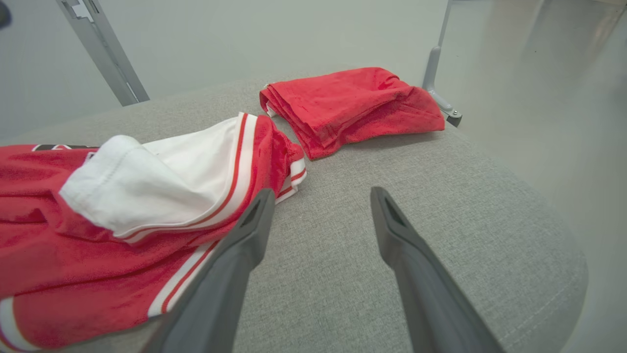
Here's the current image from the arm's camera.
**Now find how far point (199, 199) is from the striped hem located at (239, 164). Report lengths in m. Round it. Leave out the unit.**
0.03

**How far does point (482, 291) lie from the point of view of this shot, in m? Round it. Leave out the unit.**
0.16

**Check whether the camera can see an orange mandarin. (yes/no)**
no

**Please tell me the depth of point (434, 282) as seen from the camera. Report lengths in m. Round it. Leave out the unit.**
0.07

